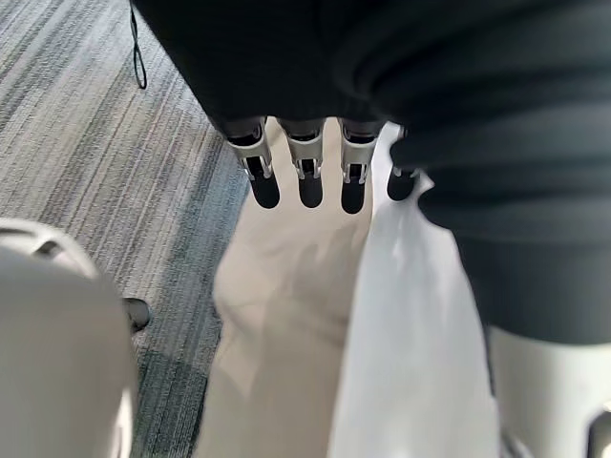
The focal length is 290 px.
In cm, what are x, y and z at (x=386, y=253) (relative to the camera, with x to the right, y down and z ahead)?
(5.7, 1.2, 22.7)

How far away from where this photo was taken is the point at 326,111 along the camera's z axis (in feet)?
0.279

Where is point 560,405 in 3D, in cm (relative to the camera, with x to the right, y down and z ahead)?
(5.9, 4.0, 6.8)

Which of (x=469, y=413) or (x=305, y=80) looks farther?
(x=469, y=413)

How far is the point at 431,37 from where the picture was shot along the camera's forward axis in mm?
49

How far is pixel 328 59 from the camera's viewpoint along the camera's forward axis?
6.5 centimetres

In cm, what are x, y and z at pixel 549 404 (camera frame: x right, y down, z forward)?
(5.6, 4.0, 6.9)

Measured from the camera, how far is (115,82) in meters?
0.717

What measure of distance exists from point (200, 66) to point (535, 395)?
11.5cm

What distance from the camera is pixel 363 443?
0.194m

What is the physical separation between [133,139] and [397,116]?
2.628ft

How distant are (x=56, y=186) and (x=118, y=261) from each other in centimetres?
20.4

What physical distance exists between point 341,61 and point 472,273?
56mm

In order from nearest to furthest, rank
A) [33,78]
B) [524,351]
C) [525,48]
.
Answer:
[525,48], [524,351], [33,78]

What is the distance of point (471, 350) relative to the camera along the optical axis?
0.193 m

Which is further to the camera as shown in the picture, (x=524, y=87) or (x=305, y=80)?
(x=305, y=80)

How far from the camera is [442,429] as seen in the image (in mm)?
186

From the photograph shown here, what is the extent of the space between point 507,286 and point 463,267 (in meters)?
0.011

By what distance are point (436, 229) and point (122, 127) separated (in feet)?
2.525

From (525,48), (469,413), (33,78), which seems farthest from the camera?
(33,78)

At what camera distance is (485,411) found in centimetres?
18.3

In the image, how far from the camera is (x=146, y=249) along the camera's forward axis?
635mm

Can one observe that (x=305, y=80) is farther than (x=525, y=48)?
Yes
